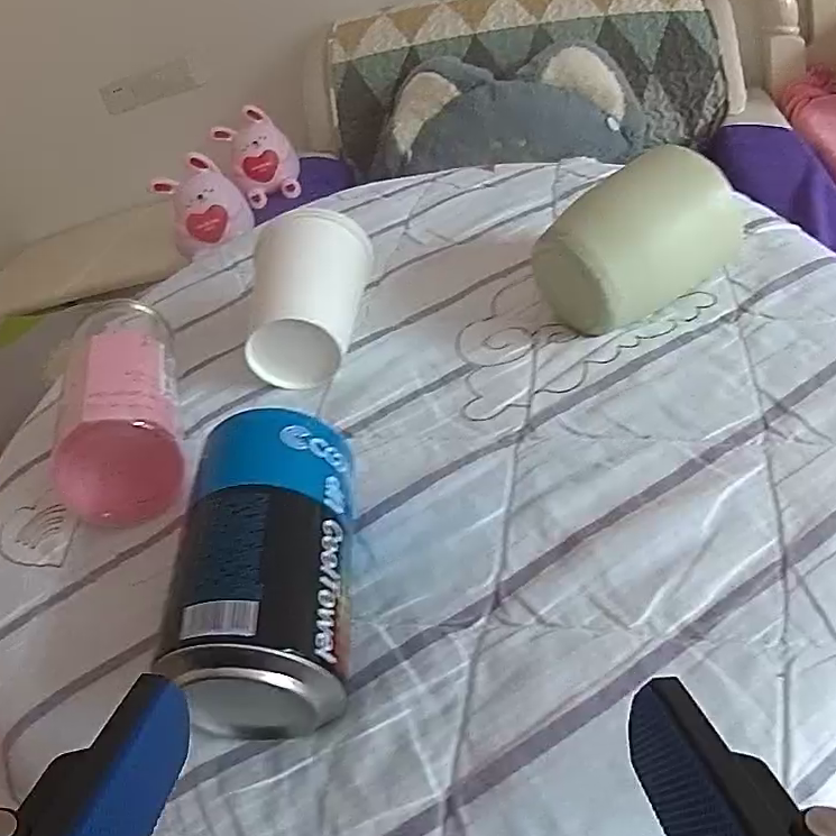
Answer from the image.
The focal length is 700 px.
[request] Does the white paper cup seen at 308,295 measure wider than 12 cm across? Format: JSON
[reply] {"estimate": false}
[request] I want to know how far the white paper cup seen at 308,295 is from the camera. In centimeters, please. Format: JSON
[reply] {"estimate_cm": 34.5}
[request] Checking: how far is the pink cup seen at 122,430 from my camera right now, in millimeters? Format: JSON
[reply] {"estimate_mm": 297}
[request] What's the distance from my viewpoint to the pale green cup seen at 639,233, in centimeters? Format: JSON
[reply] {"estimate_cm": 30.6}
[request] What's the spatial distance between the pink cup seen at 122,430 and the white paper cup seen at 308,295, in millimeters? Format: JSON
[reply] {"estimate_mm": 118}
